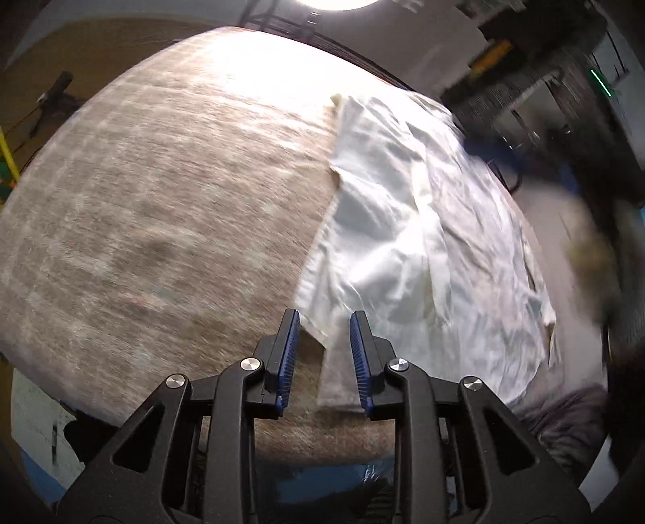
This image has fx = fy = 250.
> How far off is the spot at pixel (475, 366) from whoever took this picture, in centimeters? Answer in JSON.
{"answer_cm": 20.0}
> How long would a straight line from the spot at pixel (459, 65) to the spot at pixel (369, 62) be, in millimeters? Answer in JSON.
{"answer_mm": 716}
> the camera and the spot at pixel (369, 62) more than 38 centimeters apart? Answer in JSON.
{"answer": true}
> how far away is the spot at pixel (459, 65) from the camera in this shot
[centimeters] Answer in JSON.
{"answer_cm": 100.9}
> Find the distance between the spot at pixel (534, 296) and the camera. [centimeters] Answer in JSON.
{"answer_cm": 39.0}
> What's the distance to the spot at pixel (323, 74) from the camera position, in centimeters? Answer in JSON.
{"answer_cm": 32.9}
